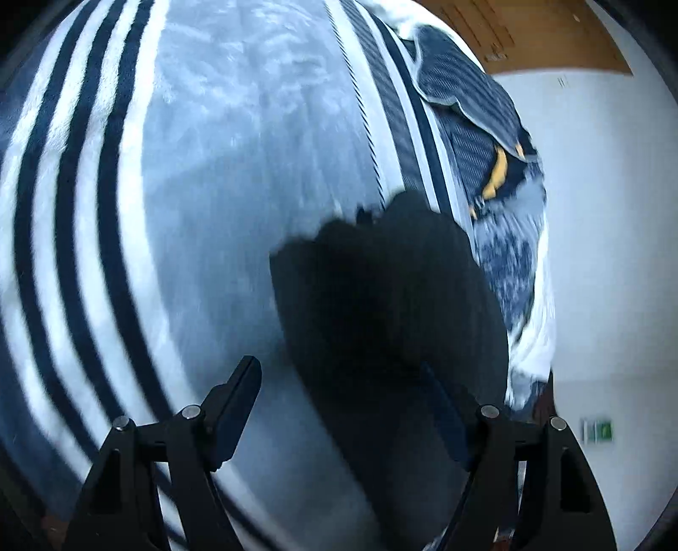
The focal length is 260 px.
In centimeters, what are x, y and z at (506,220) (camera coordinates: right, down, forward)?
(55.9, -23.9, 71.7)

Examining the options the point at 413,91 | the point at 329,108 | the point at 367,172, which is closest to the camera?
the point at 329,108

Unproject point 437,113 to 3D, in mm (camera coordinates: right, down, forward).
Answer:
(284, -514, 582)

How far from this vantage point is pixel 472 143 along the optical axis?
0.624 meters

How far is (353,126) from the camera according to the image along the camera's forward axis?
21.0 centimetres

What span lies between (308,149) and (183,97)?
0.097 metres

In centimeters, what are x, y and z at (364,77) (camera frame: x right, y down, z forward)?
(3.3, -26.7, 24.3)

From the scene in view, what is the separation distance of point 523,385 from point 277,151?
1034 millimetres

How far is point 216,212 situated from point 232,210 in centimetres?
1.0

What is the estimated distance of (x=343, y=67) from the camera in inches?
7.93

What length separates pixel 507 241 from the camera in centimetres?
71.2

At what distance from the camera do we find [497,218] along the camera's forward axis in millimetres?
735

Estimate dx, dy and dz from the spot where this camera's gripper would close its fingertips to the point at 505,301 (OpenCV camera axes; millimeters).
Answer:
(548, -5, 602)

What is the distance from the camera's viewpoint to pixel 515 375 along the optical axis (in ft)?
2.533

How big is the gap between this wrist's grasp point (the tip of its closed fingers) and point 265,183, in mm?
111

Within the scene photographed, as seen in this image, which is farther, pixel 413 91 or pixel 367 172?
pixel 413 91

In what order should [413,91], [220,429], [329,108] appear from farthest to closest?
[413,91]
[329,108]
[220,429]

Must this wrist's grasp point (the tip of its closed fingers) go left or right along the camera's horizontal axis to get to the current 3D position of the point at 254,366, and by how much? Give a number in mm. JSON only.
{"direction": "left", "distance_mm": 35}

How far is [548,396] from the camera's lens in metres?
1.461

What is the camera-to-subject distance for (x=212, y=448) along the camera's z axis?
0.204 feet

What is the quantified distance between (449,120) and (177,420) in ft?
2.846

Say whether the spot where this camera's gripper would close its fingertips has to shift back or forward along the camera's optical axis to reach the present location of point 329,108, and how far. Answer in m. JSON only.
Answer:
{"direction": "forward", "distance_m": 0.051}

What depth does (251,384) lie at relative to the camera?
99 millimetres

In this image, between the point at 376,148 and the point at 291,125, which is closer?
the point at 291,125

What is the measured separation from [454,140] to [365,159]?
627 mm

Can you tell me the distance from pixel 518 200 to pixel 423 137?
0.540 meters

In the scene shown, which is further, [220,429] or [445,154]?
[445,154]
